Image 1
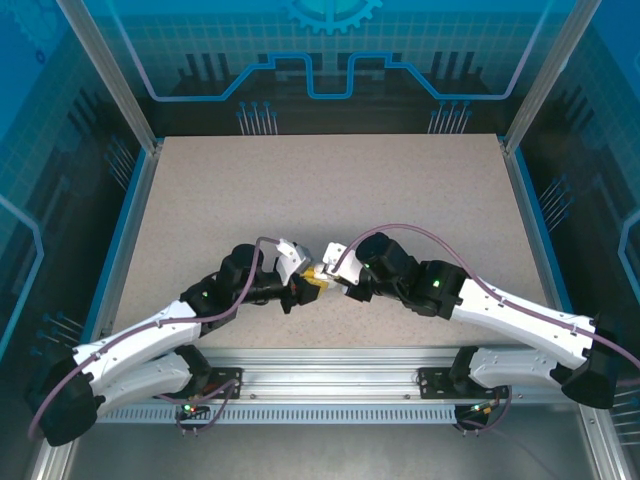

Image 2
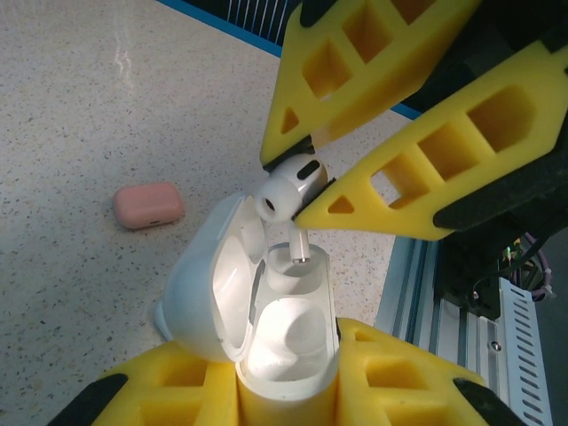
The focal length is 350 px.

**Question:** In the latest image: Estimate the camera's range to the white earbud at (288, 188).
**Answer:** 3.5 inches

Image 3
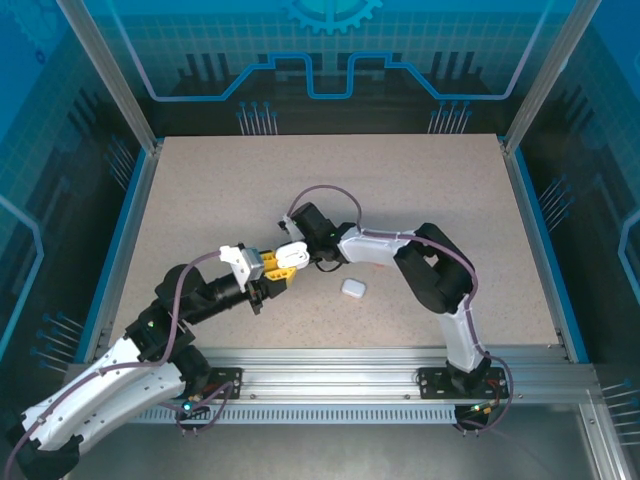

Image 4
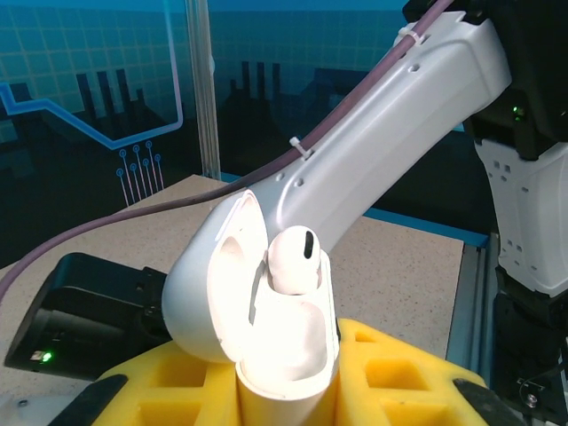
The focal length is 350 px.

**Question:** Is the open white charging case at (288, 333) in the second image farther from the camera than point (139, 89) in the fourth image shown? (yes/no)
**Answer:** no

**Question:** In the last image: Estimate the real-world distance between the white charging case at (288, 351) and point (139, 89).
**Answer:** 32.3 inches

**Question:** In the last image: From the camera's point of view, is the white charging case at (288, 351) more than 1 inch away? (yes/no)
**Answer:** yes

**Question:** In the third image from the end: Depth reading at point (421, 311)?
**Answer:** 13.7 inches

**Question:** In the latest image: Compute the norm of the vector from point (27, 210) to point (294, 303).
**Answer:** 27.8 inches

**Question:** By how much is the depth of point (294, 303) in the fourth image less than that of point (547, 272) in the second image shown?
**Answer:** 13.0 inches

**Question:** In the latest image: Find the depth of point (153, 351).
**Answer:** 2.8 inches

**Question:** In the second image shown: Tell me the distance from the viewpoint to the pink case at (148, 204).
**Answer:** 12.4 inches

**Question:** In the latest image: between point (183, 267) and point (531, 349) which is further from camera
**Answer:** point (531, 349)

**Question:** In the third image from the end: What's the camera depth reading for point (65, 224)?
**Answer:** 11.9 inches

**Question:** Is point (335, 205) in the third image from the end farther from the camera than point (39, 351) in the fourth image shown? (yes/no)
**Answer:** no

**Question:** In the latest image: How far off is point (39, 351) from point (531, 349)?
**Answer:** 19.8 inches

